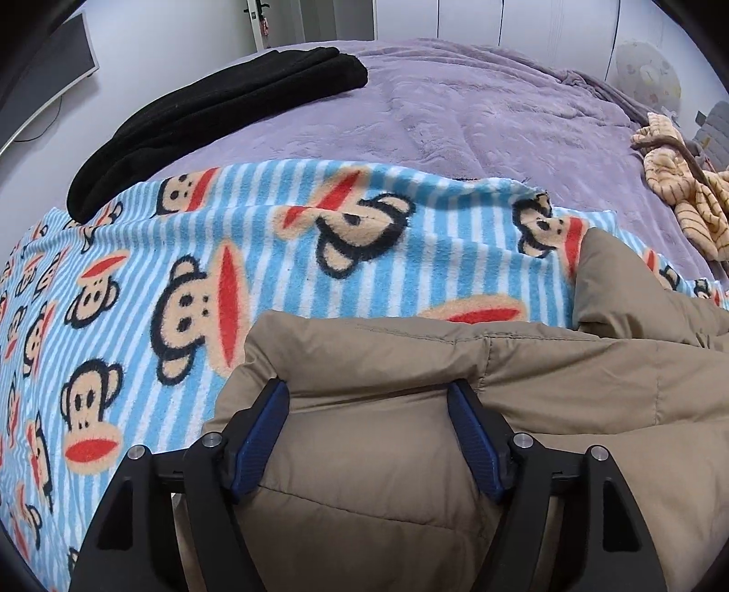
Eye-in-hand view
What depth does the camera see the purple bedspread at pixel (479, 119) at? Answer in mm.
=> 268 mm
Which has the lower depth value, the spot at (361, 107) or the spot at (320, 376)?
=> the spot at (320, 376)
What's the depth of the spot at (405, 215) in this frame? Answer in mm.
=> 159 mm
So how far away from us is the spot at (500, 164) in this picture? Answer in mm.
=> 220 mm
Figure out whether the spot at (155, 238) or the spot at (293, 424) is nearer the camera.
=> the spot at (293, 424)
